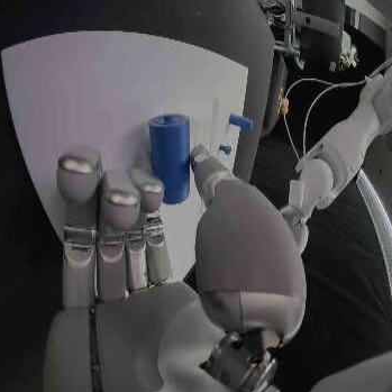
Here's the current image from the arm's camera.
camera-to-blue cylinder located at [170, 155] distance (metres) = 0.12
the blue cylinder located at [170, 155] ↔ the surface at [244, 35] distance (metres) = 0.28
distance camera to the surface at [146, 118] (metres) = 0.12
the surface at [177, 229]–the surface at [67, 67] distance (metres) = 0.22
